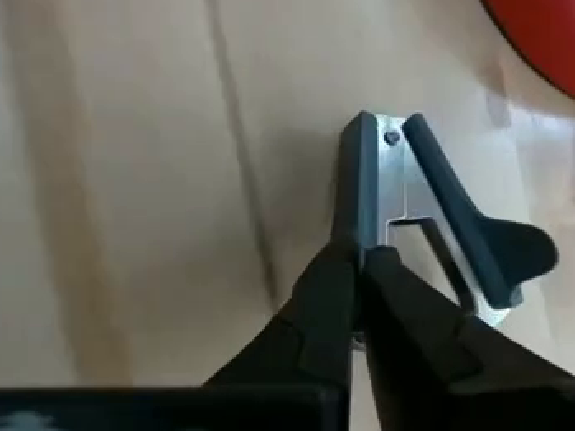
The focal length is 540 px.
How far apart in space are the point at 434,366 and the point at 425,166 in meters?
0.07

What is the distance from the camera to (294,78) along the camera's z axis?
13.2 centimetres

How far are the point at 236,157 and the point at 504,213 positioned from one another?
0.09m

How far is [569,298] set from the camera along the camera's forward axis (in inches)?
6.68

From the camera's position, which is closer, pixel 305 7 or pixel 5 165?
pixel 5 165

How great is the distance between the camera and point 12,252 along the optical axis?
10.9cm

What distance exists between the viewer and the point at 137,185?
0.388 feet

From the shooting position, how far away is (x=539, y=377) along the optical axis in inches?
2.39

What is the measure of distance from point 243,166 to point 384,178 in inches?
1.31

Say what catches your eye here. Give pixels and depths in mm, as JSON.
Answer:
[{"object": "staple remover", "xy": [425, 214], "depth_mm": 124}]

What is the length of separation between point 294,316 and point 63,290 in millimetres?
59

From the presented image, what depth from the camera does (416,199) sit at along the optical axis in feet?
0.41

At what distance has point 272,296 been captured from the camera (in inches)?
5.15

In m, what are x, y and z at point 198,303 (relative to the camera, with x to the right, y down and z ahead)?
(-0.020, 0.020, 0.124)

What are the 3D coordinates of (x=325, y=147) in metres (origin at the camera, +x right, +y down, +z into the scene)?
(0.010, -0.017, 0.136)

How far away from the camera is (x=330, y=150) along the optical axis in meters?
0.14

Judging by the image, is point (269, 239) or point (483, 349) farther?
point (269, 239)

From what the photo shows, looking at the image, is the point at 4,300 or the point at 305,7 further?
the point at 305,7
